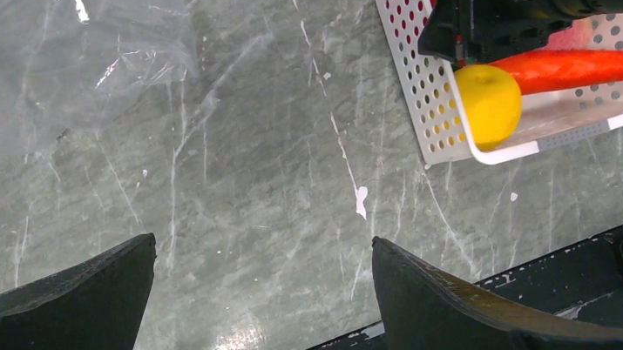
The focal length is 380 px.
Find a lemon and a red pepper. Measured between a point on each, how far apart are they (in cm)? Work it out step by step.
Lemon: at (487, 85), depth ≈ 31.7 cm
Red pepper: at (546, 70), depth ≈ 33.4 cm
Gap in the image plane ≈ 6.6 cm
Depth gap = 33.4 - 31.7 = 1.7 cm
Total distance = √(gap in the image plane² + depth gap²) = √(6.6² + 1.7²) = 6.8 cm
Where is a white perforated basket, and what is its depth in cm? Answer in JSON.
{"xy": [554, 129], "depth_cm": 33.9}
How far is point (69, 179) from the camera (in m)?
0.34
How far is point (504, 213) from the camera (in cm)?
40.8
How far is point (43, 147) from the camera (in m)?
0.34
